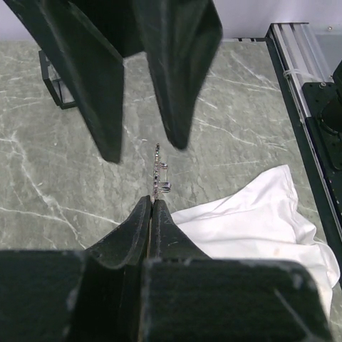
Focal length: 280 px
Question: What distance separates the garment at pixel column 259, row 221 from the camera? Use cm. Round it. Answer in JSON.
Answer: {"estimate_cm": 43}

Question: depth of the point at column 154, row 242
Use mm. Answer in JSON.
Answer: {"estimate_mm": 88}

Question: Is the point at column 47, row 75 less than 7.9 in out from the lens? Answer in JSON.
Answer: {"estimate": false}

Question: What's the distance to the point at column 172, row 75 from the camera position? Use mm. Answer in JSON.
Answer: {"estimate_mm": 121}

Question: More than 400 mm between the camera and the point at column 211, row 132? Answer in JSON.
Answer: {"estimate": true}

